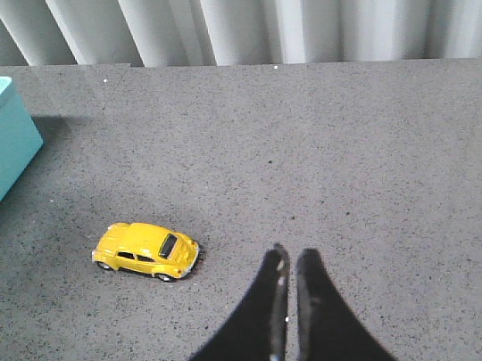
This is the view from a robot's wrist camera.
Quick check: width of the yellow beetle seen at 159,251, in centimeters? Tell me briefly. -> Roughly 4.6cm.
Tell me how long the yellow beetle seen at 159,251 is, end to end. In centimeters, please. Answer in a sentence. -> I'd guess 10.1cm.
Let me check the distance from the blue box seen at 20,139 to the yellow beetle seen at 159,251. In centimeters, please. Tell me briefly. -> Somewhere around 27.3cm.
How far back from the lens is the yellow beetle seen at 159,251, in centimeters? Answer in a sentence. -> I'd estimate 42.5cm.
